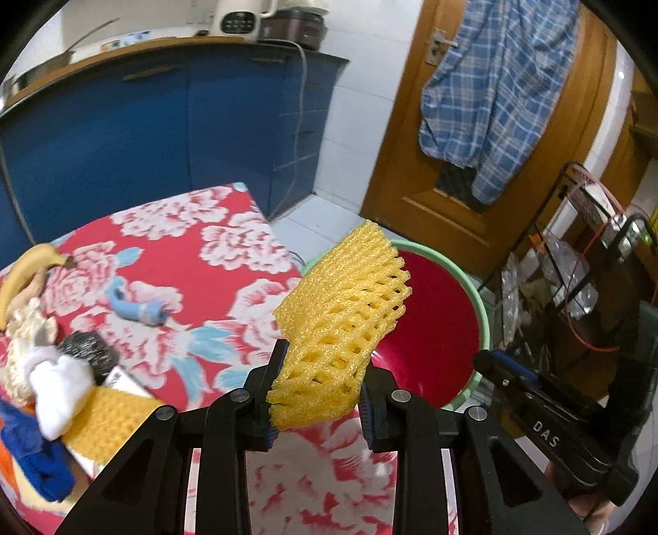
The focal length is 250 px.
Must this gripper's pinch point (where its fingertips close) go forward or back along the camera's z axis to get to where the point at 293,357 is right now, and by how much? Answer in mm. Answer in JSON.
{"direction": "back", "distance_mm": 43}

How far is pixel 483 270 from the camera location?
1121mm

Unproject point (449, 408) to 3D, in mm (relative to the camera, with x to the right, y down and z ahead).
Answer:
(123, 124, 203)

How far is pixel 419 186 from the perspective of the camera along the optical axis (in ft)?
3.451

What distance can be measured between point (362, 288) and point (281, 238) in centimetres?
102.9

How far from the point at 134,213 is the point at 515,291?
3.113 ft

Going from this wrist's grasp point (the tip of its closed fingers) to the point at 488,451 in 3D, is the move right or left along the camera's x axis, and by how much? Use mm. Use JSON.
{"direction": "right", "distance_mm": 44}

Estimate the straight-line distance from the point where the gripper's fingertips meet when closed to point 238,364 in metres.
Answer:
0.089

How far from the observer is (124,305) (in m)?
0.173

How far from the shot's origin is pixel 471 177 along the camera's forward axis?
2.915 ft

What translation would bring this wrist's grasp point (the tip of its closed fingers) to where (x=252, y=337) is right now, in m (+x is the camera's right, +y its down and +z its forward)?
(-0.058, 0.012, 0.069)

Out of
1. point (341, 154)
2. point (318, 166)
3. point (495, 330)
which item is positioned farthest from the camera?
point (318, 166)

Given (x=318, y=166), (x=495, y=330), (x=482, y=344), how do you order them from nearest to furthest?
(x=482, y=344)
(x=495, y=330)
(x=318, y=166)

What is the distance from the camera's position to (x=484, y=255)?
42.26 inches

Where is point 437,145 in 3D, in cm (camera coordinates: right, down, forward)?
(47.1, -56.2, 86.3)

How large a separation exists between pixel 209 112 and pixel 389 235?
100.4 cm

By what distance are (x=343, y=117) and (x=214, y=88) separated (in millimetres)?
724

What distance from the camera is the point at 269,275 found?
0.247 metres

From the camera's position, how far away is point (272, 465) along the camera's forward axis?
0.137 m

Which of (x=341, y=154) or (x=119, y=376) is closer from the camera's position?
(x=119, y=376)

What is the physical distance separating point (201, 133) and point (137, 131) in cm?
20.1

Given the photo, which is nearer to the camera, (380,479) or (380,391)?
(380,391)

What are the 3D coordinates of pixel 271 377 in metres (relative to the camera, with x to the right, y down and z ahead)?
(-0.018, 0.034, 0.084)

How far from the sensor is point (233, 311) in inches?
8.38

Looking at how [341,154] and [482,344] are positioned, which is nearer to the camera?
[482,344]

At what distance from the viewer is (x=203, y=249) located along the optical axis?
0.832ft
